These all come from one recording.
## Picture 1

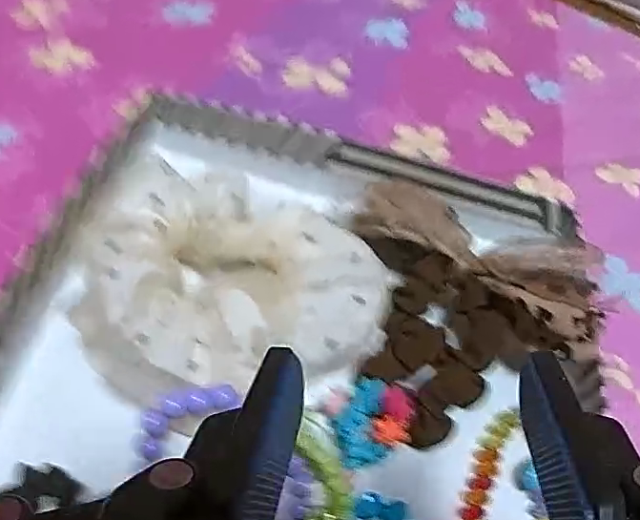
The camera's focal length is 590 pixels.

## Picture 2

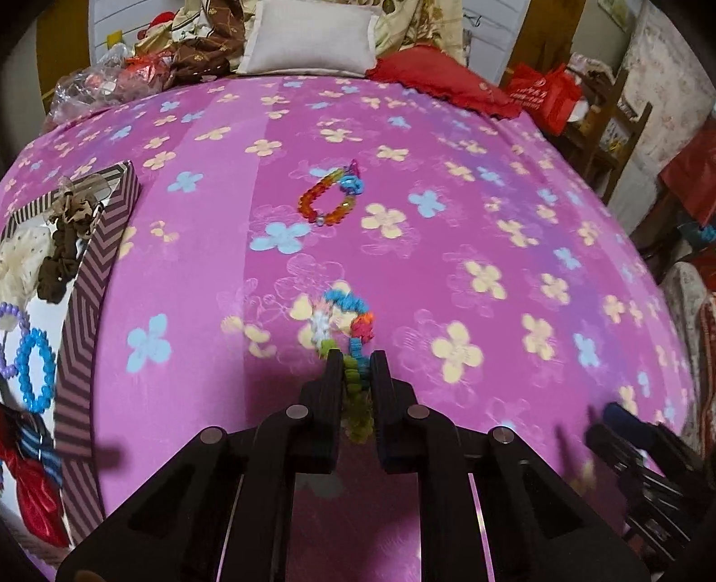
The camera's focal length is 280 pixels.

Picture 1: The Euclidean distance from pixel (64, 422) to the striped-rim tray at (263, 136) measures 16 cm.
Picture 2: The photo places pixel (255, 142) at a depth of 27 cm.
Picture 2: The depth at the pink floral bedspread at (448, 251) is 22 cm.
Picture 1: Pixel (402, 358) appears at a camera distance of 22 cm.
